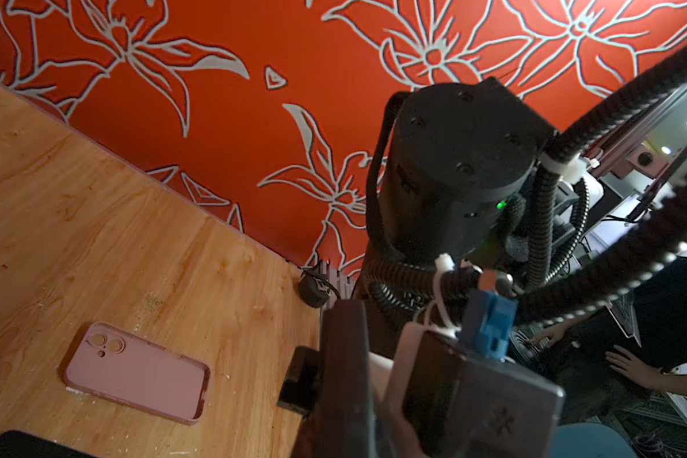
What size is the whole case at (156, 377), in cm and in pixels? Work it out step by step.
True span ≈ 15.5 cm
Edge pixels: (69, 350), (206, 393)
Span in the image = √((206 - 69)² + (393 - 350)²) = 144 px
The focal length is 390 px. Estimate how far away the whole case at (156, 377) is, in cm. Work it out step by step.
Distance from the camera = focal length × true span / span in the image = 390 × 15.5 / 144 = 42.0 cm
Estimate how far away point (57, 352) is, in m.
0.40
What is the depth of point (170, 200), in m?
0.69
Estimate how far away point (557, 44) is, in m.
0.67
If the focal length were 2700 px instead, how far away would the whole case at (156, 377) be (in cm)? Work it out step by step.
Distance from the camera = focal length × true span / span in the image = 2700 × 15.5 / 144 = 290.6 cm
